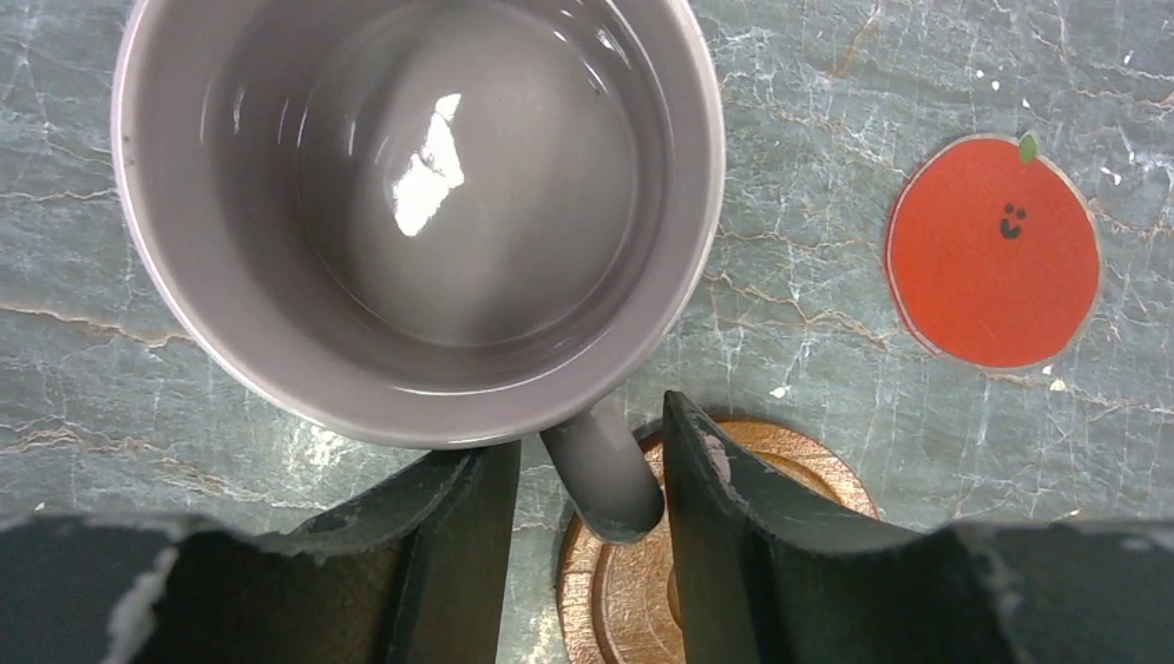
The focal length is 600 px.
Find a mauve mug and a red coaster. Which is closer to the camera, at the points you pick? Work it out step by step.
Mauve mug: pixel (417, 169), depth ≈ 13.4 cm
Red coaster: pixel (991, 256), depth ≈ 20.9 cm
Compare the depths: 13.4 < 20.9
Closer to the camera: mauve mug
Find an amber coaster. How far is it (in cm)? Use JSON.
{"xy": [618, 588], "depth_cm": 18.4}
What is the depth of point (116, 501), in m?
0.167
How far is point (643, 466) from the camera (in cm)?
12.9
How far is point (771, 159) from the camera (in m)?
0.194
